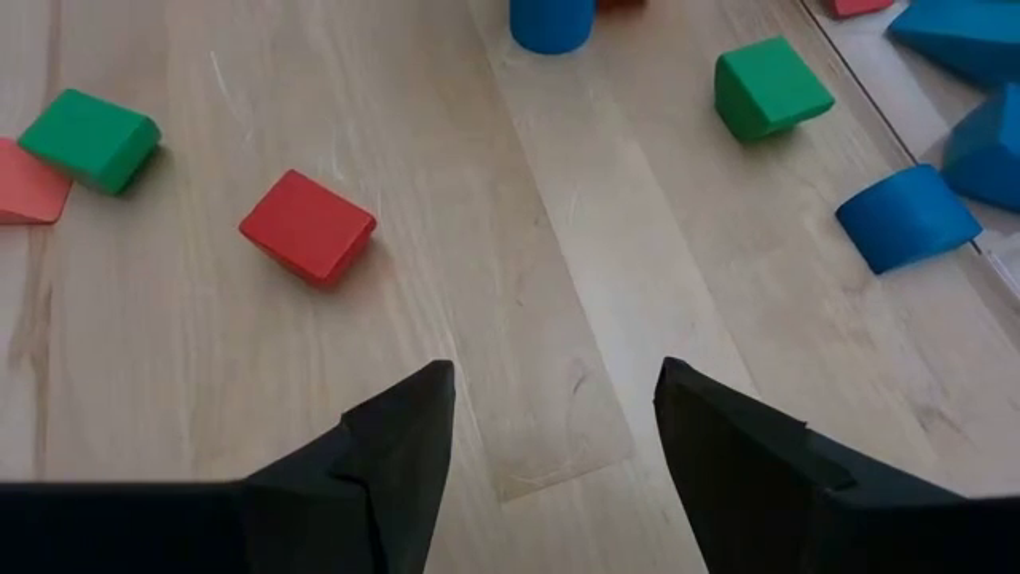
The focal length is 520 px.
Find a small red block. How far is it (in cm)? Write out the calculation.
Position in the image: (309, 228)
Opposite edges: (265, 196), (353, 258)
Apparent size = √((353 − 265)² + (258 − 196)²) = 108 px
Real size ≈ 3.9 cm
Distance from the camera = focal length × real size ÷ apparent size = 520 × 3.9 ÷ 108 = 18.8 cm
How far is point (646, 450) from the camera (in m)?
0.169
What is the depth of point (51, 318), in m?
0.189
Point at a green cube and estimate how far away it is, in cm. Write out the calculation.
Position in the image: (93, 137)
Opposite edges: (45, 110), (140, 164)
Apparent size = √((140 − 45)² + (164 − 110)²) = 109 px
Real size ≈ 3.9 cm
Distance from the camera = focal length × real size ÷ apparent size = 520 × 3.9 ÷ 109 = 18.6 cm
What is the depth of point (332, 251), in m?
0.176
